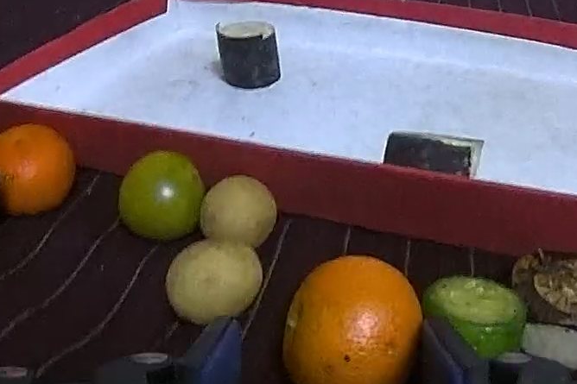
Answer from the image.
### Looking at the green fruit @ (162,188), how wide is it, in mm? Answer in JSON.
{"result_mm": 32}

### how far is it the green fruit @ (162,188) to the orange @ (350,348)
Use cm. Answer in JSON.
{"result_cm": 11.8}

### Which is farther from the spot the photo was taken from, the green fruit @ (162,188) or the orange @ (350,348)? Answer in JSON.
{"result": "green fruit"}

